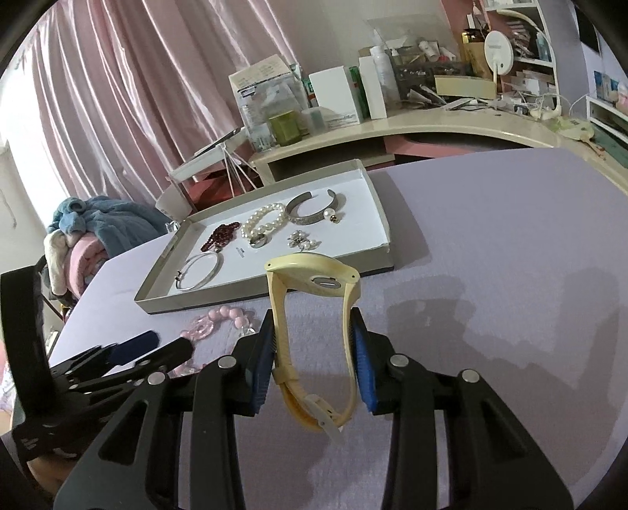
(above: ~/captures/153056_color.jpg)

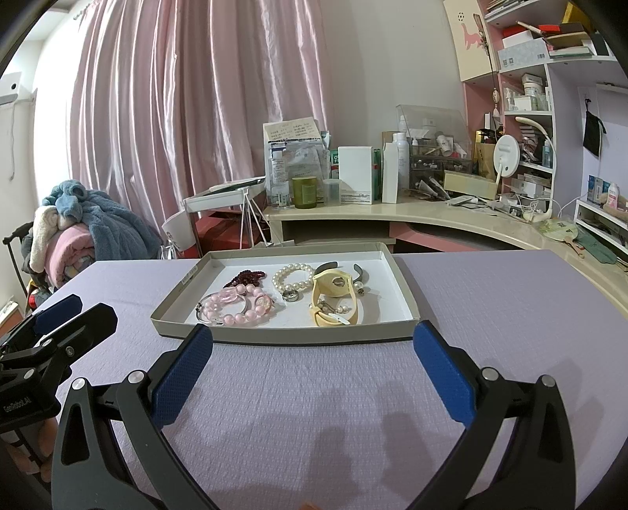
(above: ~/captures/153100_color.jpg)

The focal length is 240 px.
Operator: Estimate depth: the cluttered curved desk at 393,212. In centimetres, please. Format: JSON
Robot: {"estimate_cm": 67.6}
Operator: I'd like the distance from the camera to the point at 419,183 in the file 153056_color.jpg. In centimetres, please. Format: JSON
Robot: {"estimate_cm": 26.8}
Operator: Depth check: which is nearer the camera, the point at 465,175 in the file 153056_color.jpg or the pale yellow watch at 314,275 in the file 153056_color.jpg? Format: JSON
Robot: {"estimate": "pale yellow watch at 314,275 in the file 153056_color.jpg"}
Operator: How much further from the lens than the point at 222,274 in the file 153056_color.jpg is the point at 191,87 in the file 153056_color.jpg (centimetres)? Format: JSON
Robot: {"estimate_cm": 45.1}
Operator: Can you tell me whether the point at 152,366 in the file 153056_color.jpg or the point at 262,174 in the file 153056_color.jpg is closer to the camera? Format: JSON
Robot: {"estimate": "point at 152,366 in the file 153056_color.jpg"}
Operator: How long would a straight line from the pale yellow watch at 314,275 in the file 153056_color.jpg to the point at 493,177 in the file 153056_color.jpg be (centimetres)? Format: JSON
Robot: {"estimate_cm": 27.0}
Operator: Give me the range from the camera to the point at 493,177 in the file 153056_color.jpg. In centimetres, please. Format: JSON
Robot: {"estimate_cm": 22.8}
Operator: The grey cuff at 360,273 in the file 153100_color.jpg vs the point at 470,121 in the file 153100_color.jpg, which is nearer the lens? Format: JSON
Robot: {"estimate": "grey cuff at 360,273 in the file 153100_color.jpg"}
